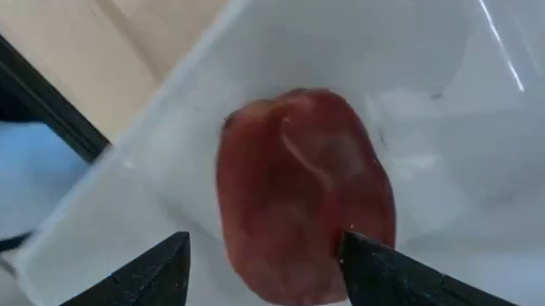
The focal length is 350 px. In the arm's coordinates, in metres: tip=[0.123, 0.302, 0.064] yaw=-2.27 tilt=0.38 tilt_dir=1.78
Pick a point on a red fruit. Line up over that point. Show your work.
Red fruit: pixel (305, 193)
Spot straight below the gripper: (281, 219)
Gap right in the image ~ 0.007 m
Gap up in the image ~ 0.009 m
Image right, in the arm's axes = (cos(yaw), sin(yaw)) = (cos(-2.27), sin(-2.27)) = (-0.644, -0.765)
Image up, in the arm's axes = (-sin(yaw), cos(yaw)) = (0.765, -0.644)
Move = gap right * image right + gap up * image up = 0.007 * (-0.644, -0.765) + 0.009 * (0.765, -0.644) = (0.002, -0.011) m
New position = tip + move = (0.123, 0.302) + (0.002, -0.011) = (0.125, 0.291) m
Distance to move = sqrt(0.002**2 + (-0.011)**2) = 0.011 m
Lined up already (within 0.02 m)? 0.011 < 0.02, so yes
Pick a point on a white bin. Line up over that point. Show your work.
White bin: pixel (436, 64)
Spot straight below the gripper: (281, 219)
Gap right in the image ~ 0.049 m
Gap up in the image ~ 0.040 m
Image right, in the arm's axes = (cos(yaw), sin(yaw)) = (cos(-2.27), sin(-2.27)) = (-0.644, -0.765)
Image up, in the arm's axes = (-sin(yaw), cos(yaw)) = (0.765, -0.644)
Move = gap right * image right + gap up * image up = 0.049 * (-0.644, -0.765) + 0.040 * (0.765, -0.644) = (-0.001, -0.063) m
New position = tip + move = (0.123, 0.302) + (-0.001, -0.063) = (0.122, 0.239) m
Distance to move = sqrt((-0.001)**2 + (-0.063)**2) = 0.063 m
Lined up already (within 0.02 m)? 0.063 >= 0.02, so no
